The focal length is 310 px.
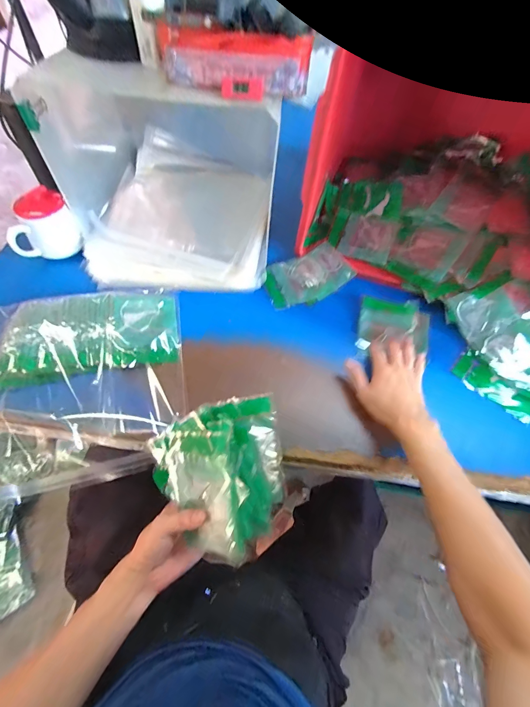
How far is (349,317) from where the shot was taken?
592 millimetres

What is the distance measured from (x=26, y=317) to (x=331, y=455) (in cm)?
54.3

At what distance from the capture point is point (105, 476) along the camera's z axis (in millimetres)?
449

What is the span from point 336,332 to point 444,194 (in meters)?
0.374

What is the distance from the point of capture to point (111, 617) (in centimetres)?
35.5

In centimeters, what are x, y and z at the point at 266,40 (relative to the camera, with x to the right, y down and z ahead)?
(0.2, -38.6, 38.3)

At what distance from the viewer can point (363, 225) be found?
657 millimetres

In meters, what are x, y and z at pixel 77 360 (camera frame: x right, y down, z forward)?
(-0.296, 0.011, 0.490)

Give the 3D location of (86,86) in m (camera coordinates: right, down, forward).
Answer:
(-0.360, -0.541, 0.627)

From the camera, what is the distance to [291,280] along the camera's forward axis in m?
0.622

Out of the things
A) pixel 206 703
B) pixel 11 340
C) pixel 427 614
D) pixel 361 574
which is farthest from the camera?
pixel 427 614

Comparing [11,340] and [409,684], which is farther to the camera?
[409,684]

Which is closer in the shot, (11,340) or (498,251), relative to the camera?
(11,340)

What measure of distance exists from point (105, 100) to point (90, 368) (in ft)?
1.963

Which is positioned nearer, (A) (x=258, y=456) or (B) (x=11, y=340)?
(A) (x=258, y=456)

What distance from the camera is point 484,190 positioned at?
626 millimetres

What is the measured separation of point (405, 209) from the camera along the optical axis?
0.647 meters

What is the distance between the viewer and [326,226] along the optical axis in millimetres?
672

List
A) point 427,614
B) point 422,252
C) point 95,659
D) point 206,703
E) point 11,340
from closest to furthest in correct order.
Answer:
point 206,703
point 95,659
point 11,340
point 422,252
point 427,614

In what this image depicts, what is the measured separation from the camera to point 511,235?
624 millimetres

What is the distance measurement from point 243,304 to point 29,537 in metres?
1.092

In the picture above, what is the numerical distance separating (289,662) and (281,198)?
754mm

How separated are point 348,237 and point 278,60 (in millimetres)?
332
